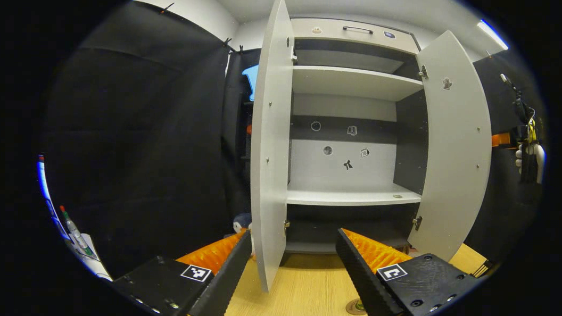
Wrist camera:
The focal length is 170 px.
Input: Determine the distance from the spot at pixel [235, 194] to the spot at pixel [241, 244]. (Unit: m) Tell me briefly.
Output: From the spot at pixel [235, 194] to the spot at pixel [241, 244] it is 1.068 m.
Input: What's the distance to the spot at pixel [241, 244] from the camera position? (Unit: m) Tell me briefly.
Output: The range from the camera to the spot at pixel [241, 244] is 0.123 m.
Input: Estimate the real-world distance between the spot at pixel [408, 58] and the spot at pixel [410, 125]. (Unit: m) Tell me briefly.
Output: Going straight from the spot at pixel [408, 58] to the spot at pixel [410, 125] covers 0.314 m.
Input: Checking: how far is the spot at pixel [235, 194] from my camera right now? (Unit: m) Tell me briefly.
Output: The distance from the camera to the spot at pixel [235, 194] is 1.132 m.
